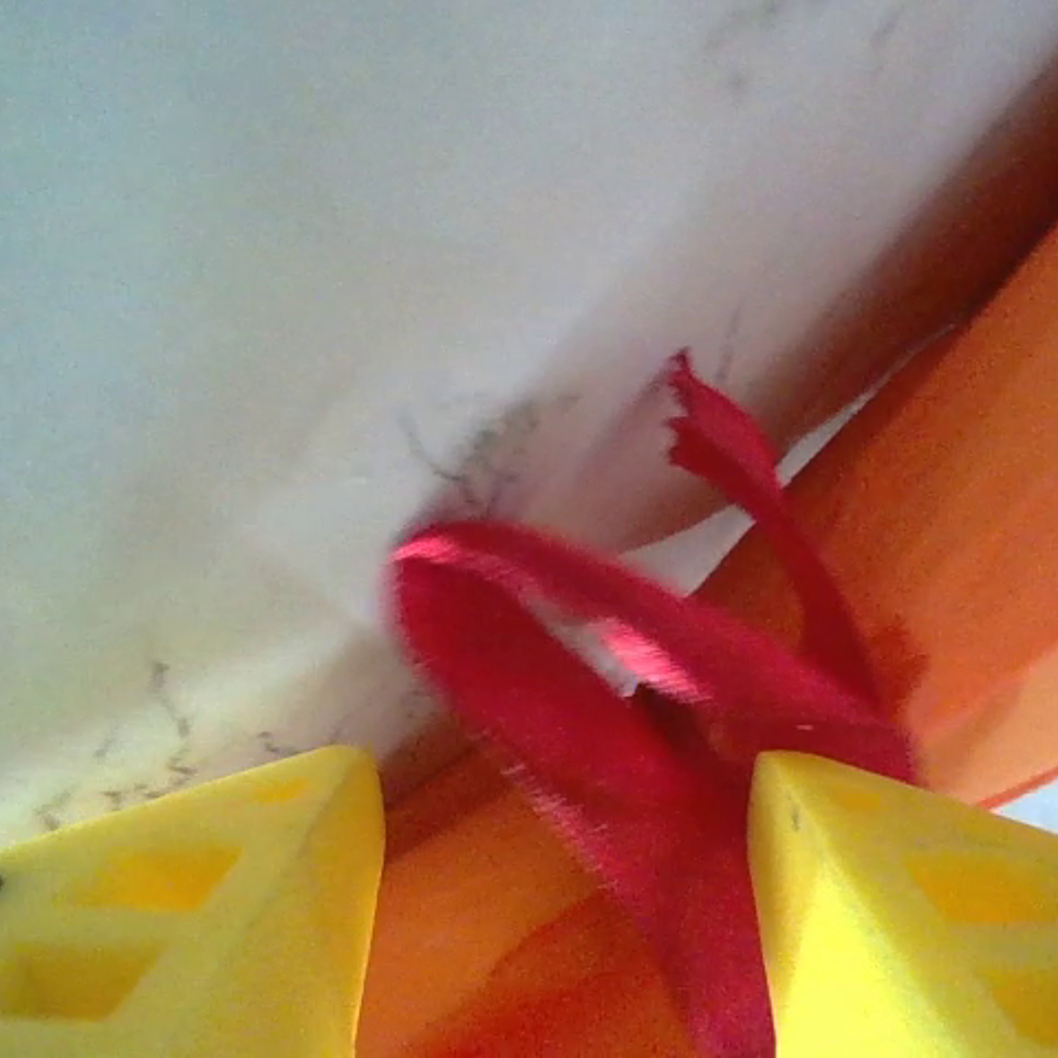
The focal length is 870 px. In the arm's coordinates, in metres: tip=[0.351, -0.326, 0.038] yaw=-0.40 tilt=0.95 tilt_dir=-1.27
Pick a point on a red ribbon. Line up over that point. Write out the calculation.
Red ribbon: at (642, 776)
Where the gripper would land: (567, 794)
Gap right in the image ≈ 0.007 m
Gap up in the image ≈ 0.005 m
Image right, in the arm's axes = (cos(yaw), sin(yaw)) = (cos(-0.40), sin(-0.40)) = (0.921, -0.389)
Image up, in the arm's axes = (-sin(yaw), cos(yaw)) = (0.389, 0.921)
Move = gap right × image right + gap up × image up = 0.007 × (0.921, -0.389) + 0.005 × (0.389, 0.921) = (0.008, 0.002) m
Target = tip + move = (0.351, -0.326) + (0.008, 0.002) = (0.359, -0.324) m
Length of the move = √(0.008² + 0.002²) = 0.008 m
Lined up already (within 0.02 m)? 0.008 < 0.02, so yes
